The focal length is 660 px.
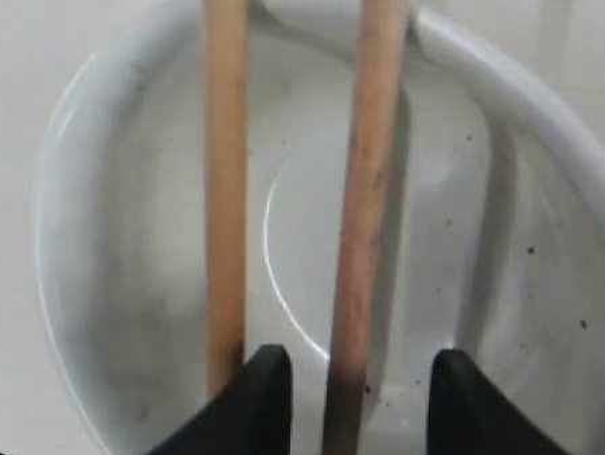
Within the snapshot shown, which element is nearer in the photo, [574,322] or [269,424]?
[269,424]

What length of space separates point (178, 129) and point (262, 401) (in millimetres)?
72

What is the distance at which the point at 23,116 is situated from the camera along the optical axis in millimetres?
213

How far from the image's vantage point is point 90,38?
7.51 inches

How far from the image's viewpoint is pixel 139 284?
6.25 inches

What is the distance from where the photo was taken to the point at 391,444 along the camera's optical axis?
165 mm

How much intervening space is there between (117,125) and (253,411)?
70 mm

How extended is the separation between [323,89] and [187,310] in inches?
2.53

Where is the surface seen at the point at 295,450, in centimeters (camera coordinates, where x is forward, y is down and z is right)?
(16.7, 5.6, -0.2)

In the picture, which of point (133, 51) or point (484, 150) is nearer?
point (133, 51)

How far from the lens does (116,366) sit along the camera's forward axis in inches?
6.18

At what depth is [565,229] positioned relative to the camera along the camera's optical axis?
13.2 centimetres

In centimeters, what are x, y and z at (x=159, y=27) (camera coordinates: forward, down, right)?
(11.3, -3.3, -2.4)

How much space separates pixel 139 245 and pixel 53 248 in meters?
0.019

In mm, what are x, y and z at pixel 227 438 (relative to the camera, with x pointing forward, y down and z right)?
(84, 26, -9)

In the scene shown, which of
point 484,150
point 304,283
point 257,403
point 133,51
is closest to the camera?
point 257,403

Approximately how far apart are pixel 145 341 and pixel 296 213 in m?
0.047

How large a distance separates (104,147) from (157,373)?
0.188 ft

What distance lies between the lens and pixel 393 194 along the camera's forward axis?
6.03 inches

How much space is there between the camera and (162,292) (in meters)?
0.163

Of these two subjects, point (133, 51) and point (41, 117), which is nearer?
point (133, 51)

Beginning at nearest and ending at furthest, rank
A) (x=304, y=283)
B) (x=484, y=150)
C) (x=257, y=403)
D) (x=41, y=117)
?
(x=257, y=403)
(x=484, y=150)
(x=304, y=283)
(x=41, y=117)

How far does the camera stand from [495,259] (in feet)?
0.479
